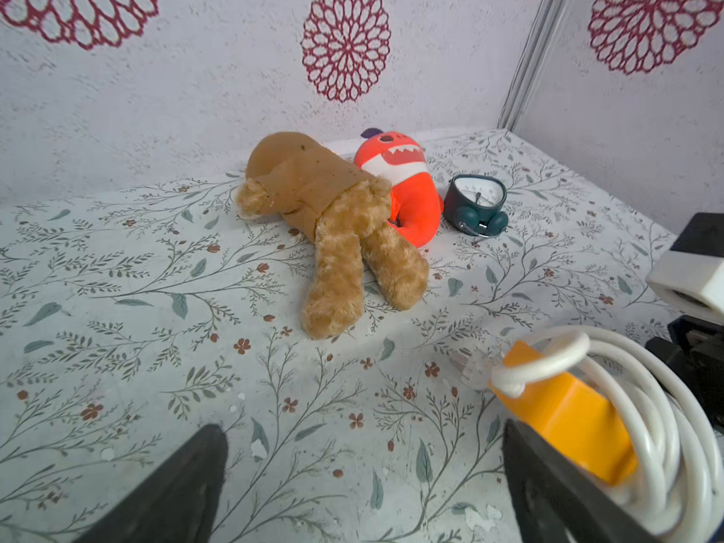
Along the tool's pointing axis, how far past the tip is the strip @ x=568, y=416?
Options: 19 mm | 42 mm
42 mm
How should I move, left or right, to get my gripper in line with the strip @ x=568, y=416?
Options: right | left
right
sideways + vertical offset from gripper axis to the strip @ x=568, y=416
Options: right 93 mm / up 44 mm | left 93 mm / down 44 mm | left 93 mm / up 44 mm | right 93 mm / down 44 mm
right 93 mm / down 44 mm
